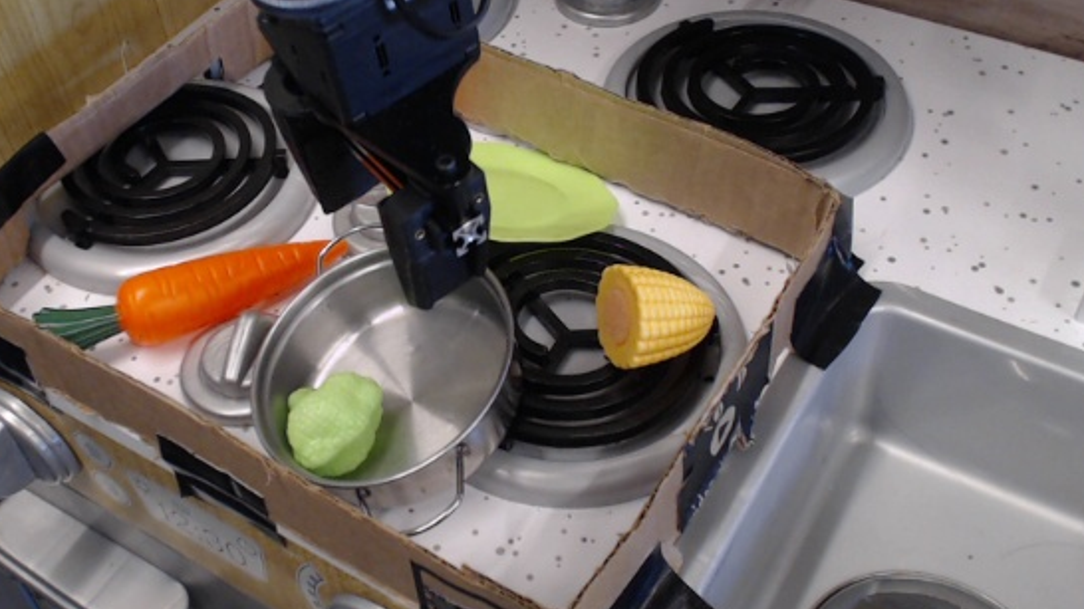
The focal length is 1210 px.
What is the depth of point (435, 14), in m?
0.322
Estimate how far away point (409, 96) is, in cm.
33.2
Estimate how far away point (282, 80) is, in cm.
36.6
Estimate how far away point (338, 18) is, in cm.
30.3
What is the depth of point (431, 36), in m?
0.326
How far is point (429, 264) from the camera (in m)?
0.341
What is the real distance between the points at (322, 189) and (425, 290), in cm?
6.2
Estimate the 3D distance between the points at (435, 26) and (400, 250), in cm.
6.4
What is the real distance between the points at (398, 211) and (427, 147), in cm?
2.0
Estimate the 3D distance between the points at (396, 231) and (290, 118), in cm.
5.8
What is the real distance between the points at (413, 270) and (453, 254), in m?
0.019
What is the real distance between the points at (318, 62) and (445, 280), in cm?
8.2
